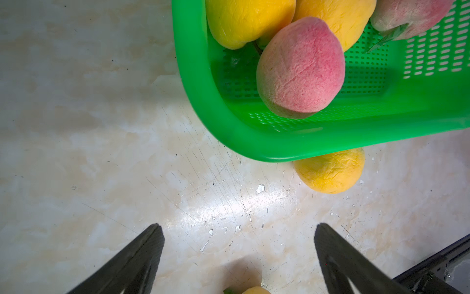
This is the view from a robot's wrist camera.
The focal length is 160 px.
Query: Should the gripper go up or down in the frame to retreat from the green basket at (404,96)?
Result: down
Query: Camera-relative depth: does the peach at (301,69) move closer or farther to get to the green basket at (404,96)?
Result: farther
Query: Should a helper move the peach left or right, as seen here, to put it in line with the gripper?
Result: left
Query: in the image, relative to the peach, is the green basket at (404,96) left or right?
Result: right
